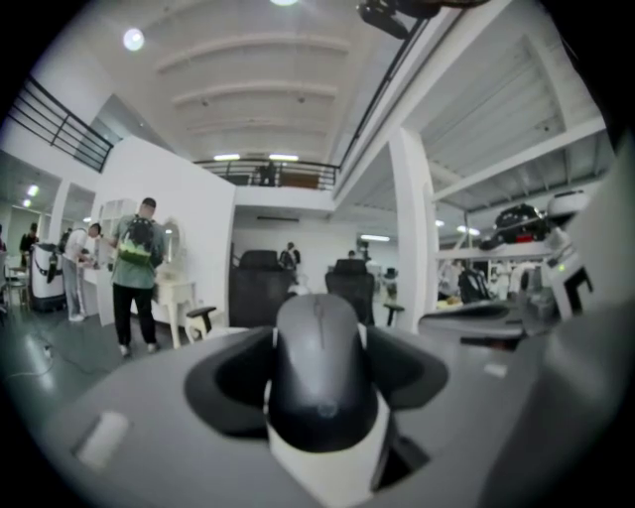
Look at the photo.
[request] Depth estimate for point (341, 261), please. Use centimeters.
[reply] 147.6 centimeters
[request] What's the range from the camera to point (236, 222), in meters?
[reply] 3.945 meters
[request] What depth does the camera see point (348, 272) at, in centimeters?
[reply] 147.2 centimeters
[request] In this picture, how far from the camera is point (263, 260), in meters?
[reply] 1.147 meters
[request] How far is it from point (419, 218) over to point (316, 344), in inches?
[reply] 47.3 inches
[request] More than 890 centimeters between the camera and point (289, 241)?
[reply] no
